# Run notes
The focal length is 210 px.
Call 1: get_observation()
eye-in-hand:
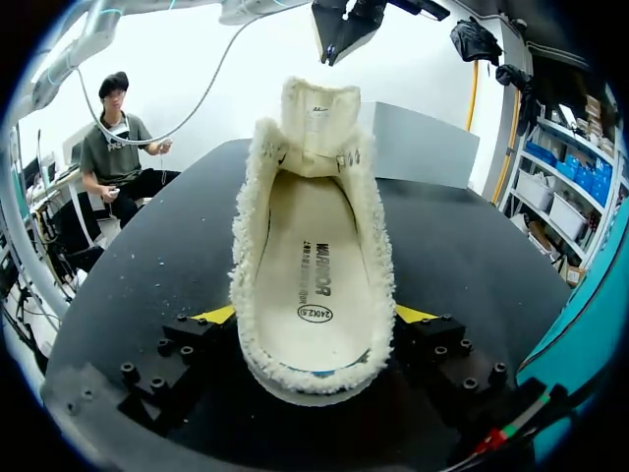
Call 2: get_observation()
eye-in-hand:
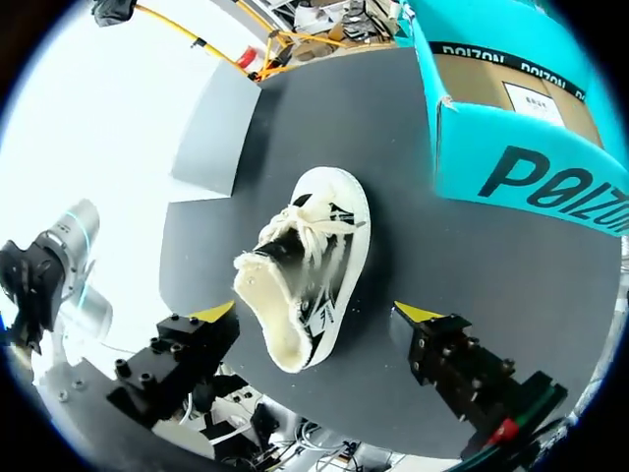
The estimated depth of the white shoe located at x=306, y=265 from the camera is 180 mm.
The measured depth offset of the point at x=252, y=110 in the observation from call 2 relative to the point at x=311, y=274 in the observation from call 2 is 218 mm.
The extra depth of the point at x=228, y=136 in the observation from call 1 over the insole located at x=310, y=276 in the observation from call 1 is 1206 mm.
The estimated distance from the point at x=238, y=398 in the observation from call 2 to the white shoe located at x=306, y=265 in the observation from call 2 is 1864 mm.
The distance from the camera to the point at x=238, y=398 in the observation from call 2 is 1250 mm.
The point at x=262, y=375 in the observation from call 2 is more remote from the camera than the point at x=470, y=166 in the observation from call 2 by 175 mm.
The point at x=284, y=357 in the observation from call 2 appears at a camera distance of 231 mm.
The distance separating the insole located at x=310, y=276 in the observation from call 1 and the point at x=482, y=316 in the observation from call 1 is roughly 148 mm.
